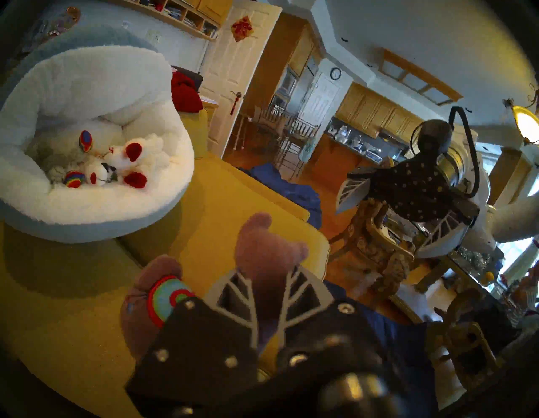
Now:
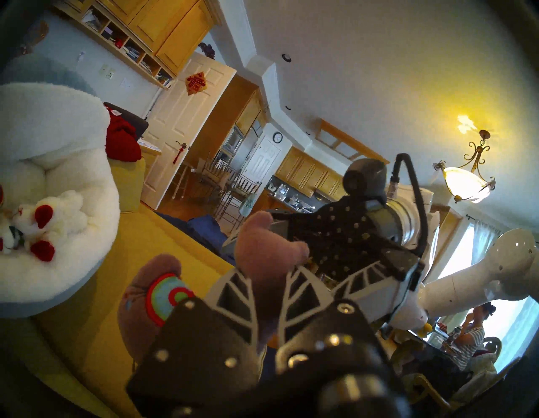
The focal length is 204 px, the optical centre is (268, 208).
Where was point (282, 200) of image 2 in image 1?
[344, 142]
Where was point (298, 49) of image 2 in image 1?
out of view
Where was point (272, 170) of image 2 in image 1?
[332, 111]
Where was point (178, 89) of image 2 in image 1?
[225, 38]
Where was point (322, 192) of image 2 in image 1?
[389, 132]
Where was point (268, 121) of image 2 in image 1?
[323, 56]
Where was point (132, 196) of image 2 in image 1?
[201, 143]
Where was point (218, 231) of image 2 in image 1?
[279, 178]
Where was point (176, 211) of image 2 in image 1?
[239, 161]
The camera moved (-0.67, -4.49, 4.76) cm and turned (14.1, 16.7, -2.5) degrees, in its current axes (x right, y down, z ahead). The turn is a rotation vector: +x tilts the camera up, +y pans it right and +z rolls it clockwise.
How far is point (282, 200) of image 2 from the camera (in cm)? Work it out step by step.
Match in image 1: (344, 142)
Lens distortion: small
Without the rotation = (344, 142) rotated by (-14.1, -16.7, 2.5) degrees = (281, 199)
Shift in x = 281 - 282 = -1 px, too small to triangulate
Estimated depth ~ 439.0 cm
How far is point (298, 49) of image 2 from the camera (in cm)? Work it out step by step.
Match in image 1: out of view, so can't triangulate
Estimated depth ~ 237.4 cm
